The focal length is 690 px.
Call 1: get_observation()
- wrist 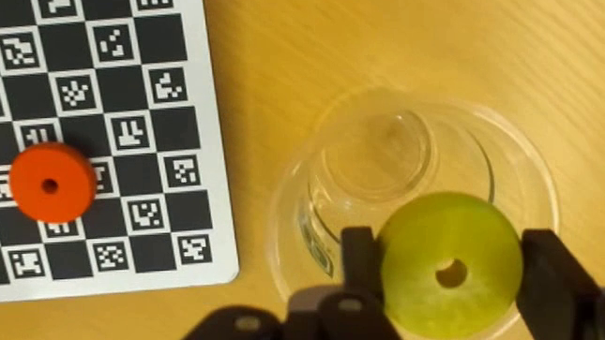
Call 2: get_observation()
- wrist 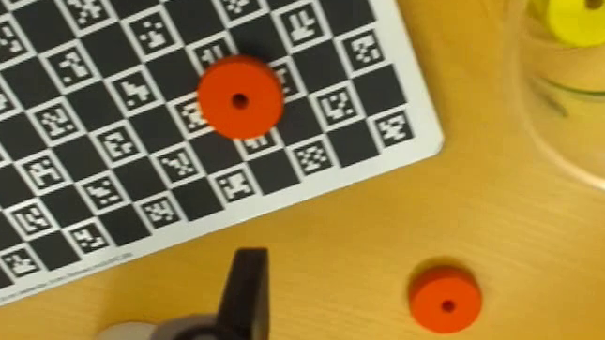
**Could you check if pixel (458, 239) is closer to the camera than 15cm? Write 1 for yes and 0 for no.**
0

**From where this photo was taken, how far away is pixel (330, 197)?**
33.8cm.

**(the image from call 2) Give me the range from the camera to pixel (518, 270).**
35.2cm.

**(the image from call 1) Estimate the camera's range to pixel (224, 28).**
30.8cm.

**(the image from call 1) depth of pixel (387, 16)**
30.7cm.

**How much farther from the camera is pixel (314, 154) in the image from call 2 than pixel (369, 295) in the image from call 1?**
19.0cm.

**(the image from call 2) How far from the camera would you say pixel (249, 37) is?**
29.3cm.

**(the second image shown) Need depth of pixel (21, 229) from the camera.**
34.3cm.

